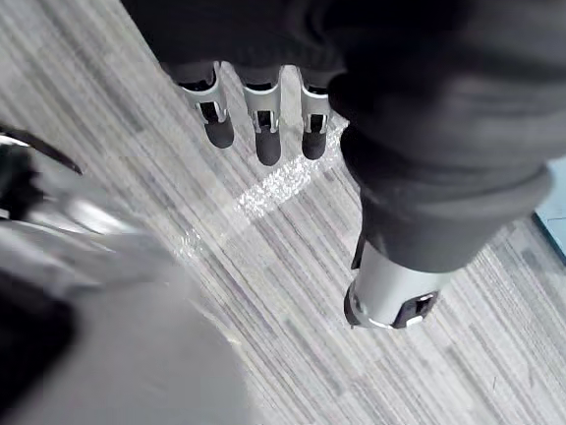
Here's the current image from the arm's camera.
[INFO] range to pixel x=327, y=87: 8 centimeters
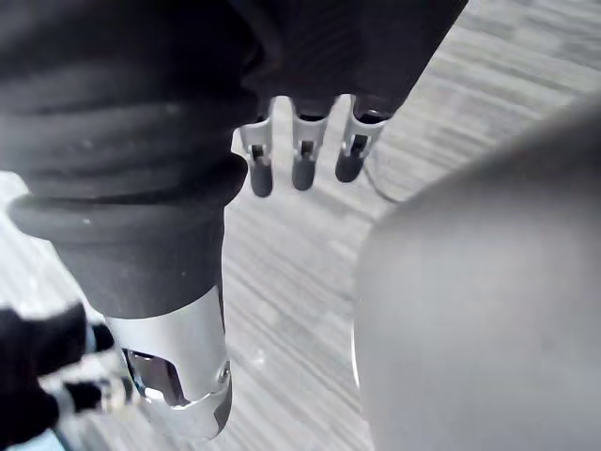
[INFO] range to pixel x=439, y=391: 14 centimeters
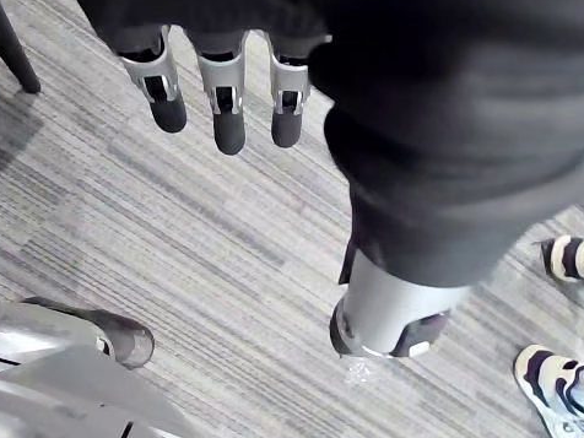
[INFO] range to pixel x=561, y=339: 85 centimeters
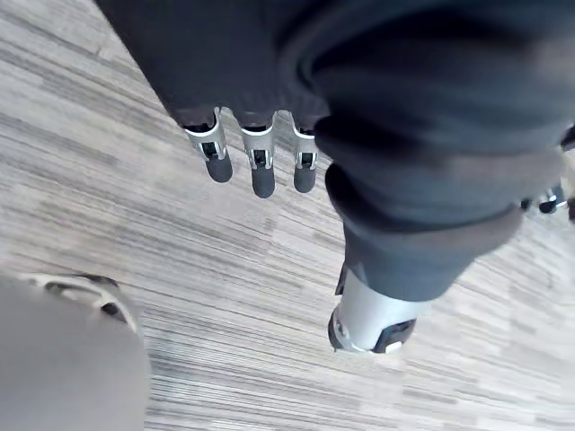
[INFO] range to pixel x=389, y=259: 8 centimeters
